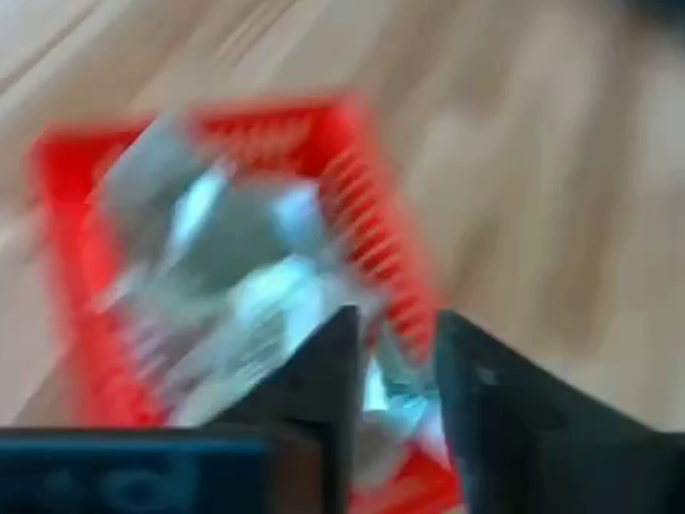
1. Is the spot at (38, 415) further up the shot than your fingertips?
No.
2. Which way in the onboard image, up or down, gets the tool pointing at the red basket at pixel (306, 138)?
Up, in the camera frame.
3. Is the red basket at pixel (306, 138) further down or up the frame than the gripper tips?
In the frame, the red basket at pixel (306, 138) appears further up.
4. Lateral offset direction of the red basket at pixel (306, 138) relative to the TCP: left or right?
The answer is left.
